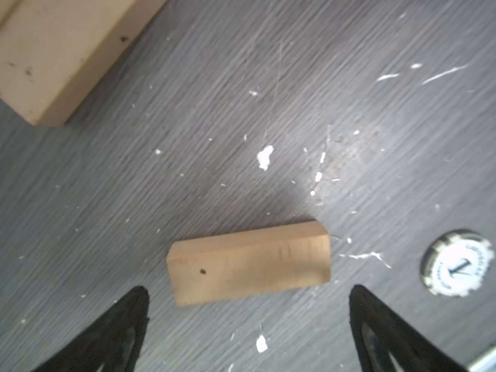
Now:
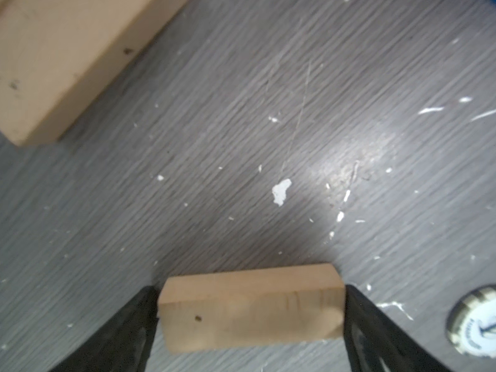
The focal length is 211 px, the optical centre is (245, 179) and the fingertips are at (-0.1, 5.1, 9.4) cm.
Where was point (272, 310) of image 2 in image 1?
[267, 260]
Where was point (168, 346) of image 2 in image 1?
[177, 301]
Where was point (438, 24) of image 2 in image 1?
[387, 1]
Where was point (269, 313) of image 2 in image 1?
[264, 263]
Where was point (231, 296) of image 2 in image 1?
[231, 250]
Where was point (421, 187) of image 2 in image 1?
[386, 145]
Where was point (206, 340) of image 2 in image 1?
[210, 291]
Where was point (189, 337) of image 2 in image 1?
[195, 290]
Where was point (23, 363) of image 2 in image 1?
[41, 336]
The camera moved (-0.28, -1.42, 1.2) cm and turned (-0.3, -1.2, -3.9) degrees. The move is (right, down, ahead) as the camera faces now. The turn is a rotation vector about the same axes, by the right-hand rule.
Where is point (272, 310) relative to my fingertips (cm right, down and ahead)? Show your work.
Match in image 1: (267, 260)
Lens distortion: small
Corrected for the turn = (267, 260) rotated by (0.3, 1.2, 3.9) degrees = (266, 260)
Disparity in y = 260 - 310 = -50 px
Pixels from centre = 260 - 179 = 81 px
Depth = (focal length * move down - pixels from centre * move ahead) / disparity = (211 * (-1.42) - 81 * 1.2) / (-50) = (-299.62 - 97.2) / (-50) = -396.82 / (-50) = 7.9 cm
Right of the camera ≈ 1.0 cm
Down from the camera ≈ 4.6 cm
Offset = (right, down, depth) - fingertips = (1.0, 4.6, 7.9) - (-0.1, 5.1, 9.4) = (1.1, -0.5, -1.5) cm
Would the fingertips close on that exact spot? maybe
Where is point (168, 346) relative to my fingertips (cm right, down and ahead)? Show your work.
Match in image 1: (177, 301)
Lens distortion: small
Corrected for the turn = (177, 301) rotated by (0.3, 1.2, 3.9) degrees = (174, 294)
Disparity in y = 294 - 346 = -52 px
Pixels from centre = 294 - 179 = 115 px
Depth = (focal length * move down - pixels from centre * move ahead) / disparity = (211 * (-1.42) - 115 * 1.2) / (-52) = (-299.62 - 138) / (-52) = -437.62 / (-52) = 8.4 cm
Right of the camera ≈ -3.1 cm
Down from the camera ≈ 6.3 cm
Offset = (right, down, depth) - fingertips = (-3.1, 6.3, 8.4) - (-0.1, 5.1, 9.4) = (-3.0, 1.2, -1.0) cm
Would the fingertips close on that exact spot? maybe
